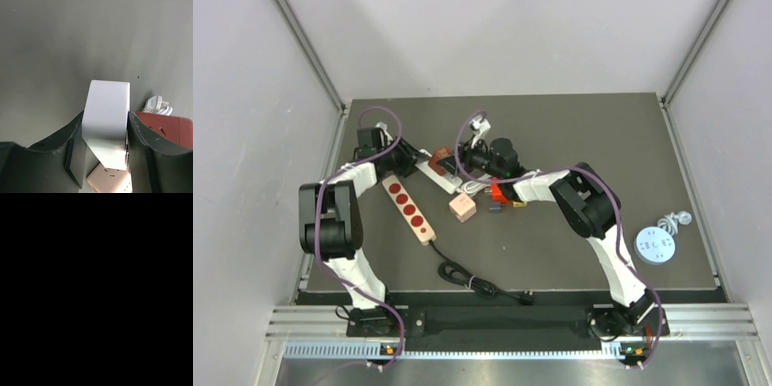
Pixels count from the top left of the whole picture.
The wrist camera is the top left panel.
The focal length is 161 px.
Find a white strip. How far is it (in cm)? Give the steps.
Position in the image: (107, 114)
Endpoints: (82, 124), (126, 125)
Span in pixels = sqrt((126 - 82)^2 + (125 - 124)^2) = 44 px
Physical span: about 3.1 cm
Distance = focal length * physical span / span in pixels = 161 * 3.1 / 44 = 11.3 cm
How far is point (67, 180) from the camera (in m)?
0.073
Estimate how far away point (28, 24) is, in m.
0.140
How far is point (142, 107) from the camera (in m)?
0.342
